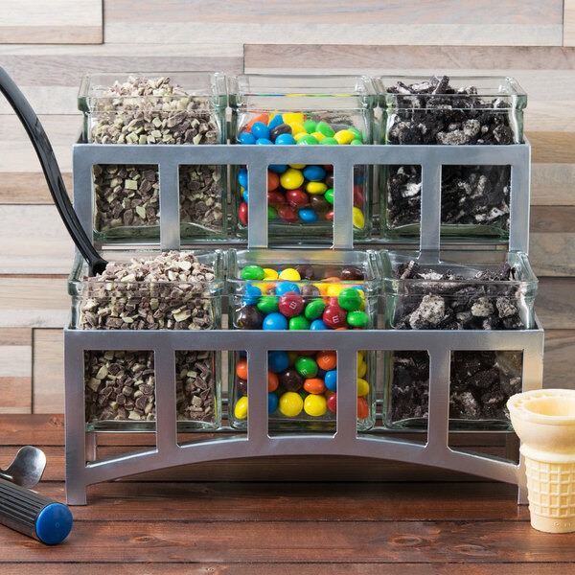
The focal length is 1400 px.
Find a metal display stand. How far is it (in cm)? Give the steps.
Location: (298, 338)
Edges: (68, 365), (524, 250)
Size in pixels = √((524 − 68)² + (365 − 250)²) = 470 px
Physical size ≈ 30.5 cm
Distance = focal length × physical size / size in pixels = 1400 × 30.5 / 470 = 90.9 cm
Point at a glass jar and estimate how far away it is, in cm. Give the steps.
Location: (455, 310)
Edges: (449, 425), (467, 250)
Size in pixels = √((467 − 449)² + (425 − 250)²) = 176 px
Physical size ≈ 11.4 cm
Distance = focal length × physical size / size in pixels = 1400 × 11.4 / 176 = 90.7 cm
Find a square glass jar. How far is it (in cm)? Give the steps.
Location: (158, 317)
Edges: (147, 428), (150, 252)
Size in pixels = √((150 − 147)² + (428 − 252)²) = 176 px
Physical size ≈ 11.4 cm
Distance = focal length × physical size / size in pixels = 1400 × 11.4 / 176 = 90.7 cm
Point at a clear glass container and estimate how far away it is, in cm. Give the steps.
Location: (302, 314)
Edges: (302, 429), (304, 251)
Size in pixels = √((304 − 302)² + (429 − 251)²) = 178 px
Physical size ≈ 11.6 cm
Distance = focal length × physical size / size in pixels = 1400 × 11.6 / 178 = 91.2 cm
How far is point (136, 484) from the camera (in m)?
0.948
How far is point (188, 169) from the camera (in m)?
0.932
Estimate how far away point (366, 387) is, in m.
0.917
